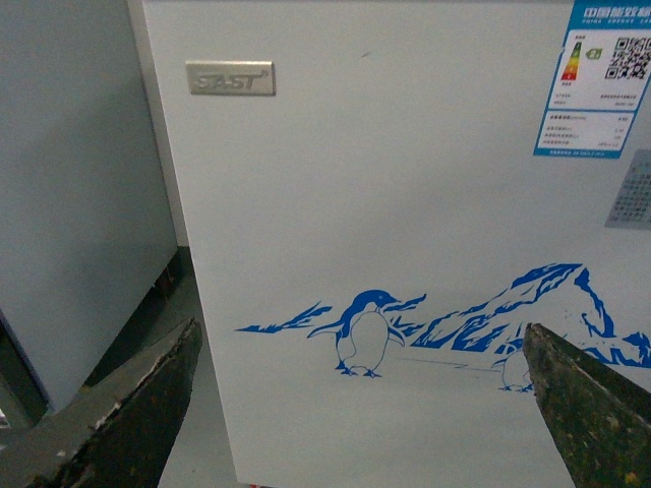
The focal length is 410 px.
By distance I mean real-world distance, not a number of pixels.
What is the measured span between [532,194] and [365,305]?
18.4 centimetres

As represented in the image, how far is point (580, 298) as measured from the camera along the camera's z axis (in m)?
0.38

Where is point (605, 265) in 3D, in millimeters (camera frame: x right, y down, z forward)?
(248, 15, 356)

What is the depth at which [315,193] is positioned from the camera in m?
0.36

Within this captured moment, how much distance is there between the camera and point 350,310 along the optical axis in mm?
422

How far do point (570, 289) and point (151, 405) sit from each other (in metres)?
0.40

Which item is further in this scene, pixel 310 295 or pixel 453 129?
pixel 310 295

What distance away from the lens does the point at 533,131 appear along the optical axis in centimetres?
30.8

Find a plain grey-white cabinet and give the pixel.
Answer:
[72,203]

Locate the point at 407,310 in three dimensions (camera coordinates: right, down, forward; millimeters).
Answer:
(83, 62, 412)

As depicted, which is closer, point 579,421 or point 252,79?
point 579,421

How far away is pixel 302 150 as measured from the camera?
1.120 feet

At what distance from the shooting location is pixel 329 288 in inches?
16.14

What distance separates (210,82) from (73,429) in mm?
310

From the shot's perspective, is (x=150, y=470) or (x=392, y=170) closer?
(x=150, y=470)

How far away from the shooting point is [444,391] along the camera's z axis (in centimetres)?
46.5

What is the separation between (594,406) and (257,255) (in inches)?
13.62

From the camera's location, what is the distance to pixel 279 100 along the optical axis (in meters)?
0.32

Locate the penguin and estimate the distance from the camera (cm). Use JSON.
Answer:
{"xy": [365, 329], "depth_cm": 43.3}
